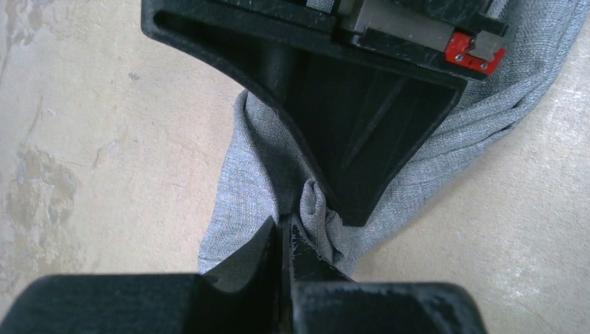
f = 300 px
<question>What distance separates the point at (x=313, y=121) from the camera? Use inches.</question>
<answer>The point at (x=313, y=121) sits about 4.2 inches away.</answer>
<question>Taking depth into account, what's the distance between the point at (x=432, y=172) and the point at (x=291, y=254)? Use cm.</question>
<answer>~8.4 centimeters</answer>
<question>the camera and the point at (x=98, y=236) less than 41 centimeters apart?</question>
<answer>Yes.</answer>
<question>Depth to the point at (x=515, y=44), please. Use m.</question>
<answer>0.122 meters.</answer>
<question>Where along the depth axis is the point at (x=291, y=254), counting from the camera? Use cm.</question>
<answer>Looks like 9.6 centimeters.</answer>
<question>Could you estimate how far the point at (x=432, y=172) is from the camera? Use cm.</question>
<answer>Depth: 14.1 centimeters.</answer>
